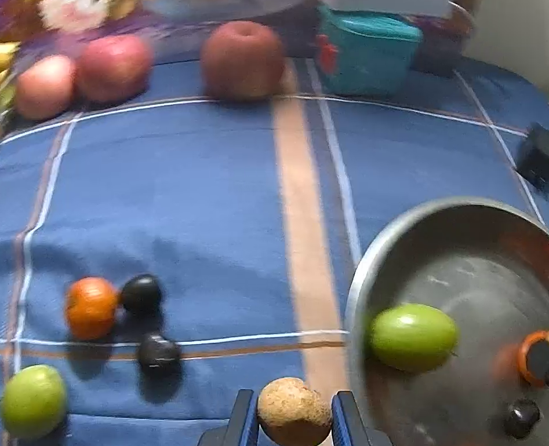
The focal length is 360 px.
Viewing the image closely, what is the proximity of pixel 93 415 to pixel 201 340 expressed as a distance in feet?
0.275

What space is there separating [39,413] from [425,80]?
1.582 feet

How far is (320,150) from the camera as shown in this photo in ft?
0.942

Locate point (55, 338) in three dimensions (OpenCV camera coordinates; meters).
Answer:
(-0.146, 0.067, 0.194)

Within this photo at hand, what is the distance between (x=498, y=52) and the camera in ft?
1.453

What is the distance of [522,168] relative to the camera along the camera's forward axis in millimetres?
304

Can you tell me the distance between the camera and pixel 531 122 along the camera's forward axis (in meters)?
0.379

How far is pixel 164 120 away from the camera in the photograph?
1.000 ft

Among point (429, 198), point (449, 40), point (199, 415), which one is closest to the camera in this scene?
point (199, 415)

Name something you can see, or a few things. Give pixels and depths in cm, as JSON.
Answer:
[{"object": "tan round fruit", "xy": [292, 413], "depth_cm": 10.1}, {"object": "dark plum", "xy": [520, 419], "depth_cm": 15.9}, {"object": "teal box", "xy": [364, 50], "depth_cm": 29.8}, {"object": "green fruit", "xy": [32, 401], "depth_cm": 14.4}]

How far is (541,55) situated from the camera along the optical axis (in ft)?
1.409

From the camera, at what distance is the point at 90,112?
31.7 cm

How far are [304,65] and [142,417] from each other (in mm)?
369

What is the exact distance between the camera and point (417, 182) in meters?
0.278

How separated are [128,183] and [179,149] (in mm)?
49

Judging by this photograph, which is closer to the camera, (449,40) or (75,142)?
(75,142)

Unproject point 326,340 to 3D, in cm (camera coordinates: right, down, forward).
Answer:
(3.1, 7.0, 20.3)

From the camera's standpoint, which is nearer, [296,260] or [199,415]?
[199,415]
